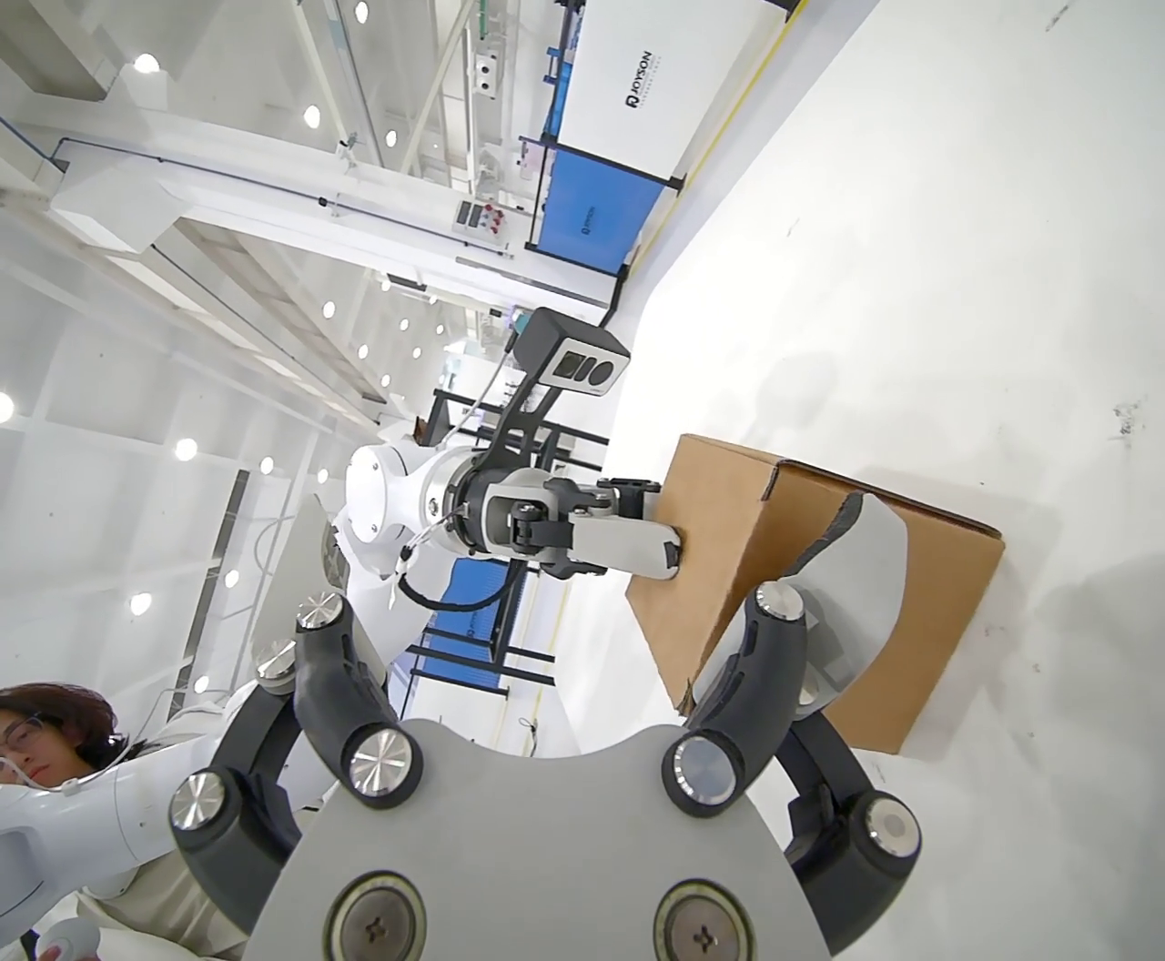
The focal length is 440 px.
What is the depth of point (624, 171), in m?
3.11
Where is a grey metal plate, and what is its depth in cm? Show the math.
Location: (528, 859)
Endpoints: (301, 840), (775, 840)
Span in pixels = 775 − 301 = 474 px
Physical span ≈ 5.7 cm
Distance from the camera = focal length × physical span ÷ span in pixels = 440 × 5.7 ÷ 474 = 5.3 cm
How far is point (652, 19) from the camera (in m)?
2.26
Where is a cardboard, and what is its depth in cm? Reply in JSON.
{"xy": [746, 511], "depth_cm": 13.5}
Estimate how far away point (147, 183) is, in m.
2.44
